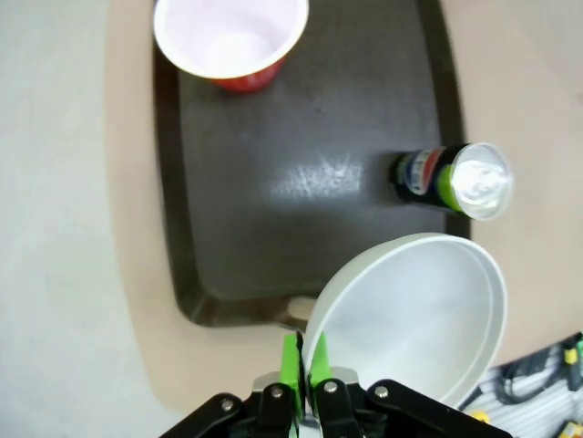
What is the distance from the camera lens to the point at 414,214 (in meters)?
0.319

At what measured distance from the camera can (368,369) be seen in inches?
6.18

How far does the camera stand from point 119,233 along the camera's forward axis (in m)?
0.286

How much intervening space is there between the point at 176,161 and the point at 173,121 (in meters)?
0.036

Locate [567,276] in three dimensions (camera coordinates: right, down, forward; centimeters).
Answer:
(46.9, 8.4, 40.0)

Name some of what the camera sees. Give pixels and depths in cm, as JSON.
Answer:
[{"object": "white bowl", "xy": [419, 311], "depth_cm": 15.4}]

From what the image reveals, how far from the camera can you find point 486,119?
0.317 meters

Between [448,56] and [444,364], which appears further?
[448,56]

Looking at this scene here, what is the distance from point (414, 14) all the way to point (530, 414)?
0.837 meters

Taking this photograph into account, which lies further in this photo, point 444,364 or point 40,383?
point 40,383

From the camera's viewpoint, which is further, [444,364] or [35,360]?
[35,360]

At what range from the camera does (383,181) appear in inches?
12.05

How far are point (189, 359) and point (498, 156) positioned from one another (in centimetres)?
33.4

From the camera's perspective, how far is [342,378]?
10.2 cm

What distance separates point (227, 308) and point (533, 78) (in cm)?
47.7

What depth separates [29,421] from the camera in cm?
36.9

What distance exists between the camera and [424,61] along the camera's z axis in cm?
28.8

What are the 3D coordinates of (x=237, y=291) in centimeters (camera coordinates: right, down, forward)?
(-4.5, 6.2, 31.0)
